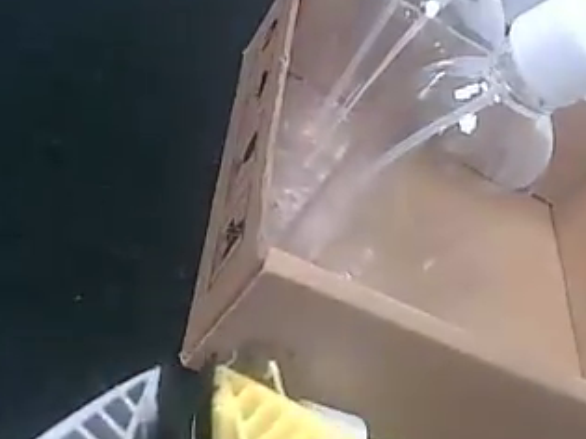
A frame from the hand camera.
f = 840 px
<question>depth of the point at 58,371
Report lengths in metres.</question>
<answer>0.212 metres</answer>
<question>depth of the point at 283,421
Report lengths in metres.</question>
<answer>0.124 metres</answer>
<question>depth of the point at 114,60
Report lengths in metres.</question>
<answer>0.290 metres</answer>
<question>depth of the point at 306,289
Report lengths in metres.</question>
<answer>0.206 metres</answer>
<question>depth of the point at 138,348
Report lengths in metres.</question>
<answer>0.228 metres</answer>
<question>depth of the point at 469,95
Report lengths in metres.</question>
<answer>0.211 metres</answer>
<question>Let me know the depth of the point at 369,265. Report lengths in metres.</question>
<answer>0.291 metres</answer>
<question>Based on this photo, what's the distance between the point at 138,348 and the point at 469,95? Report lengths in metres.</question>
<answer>0.109 metres</answer>
